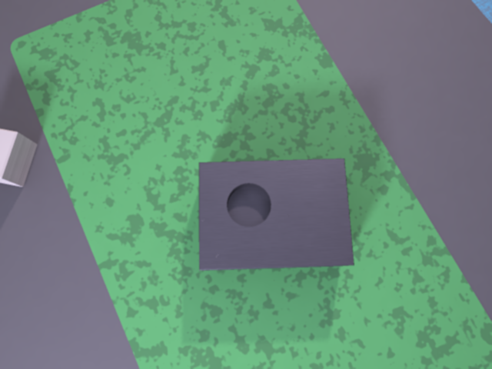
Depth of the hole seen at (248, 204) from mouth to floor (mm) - 10 millimetres
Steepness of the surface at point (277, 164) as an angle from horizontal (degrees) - 1°
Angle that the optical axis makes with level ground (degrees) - 77°
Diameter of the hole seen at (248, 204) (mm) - 29 millimetres
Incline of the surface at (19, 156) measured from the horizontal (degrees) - 90°
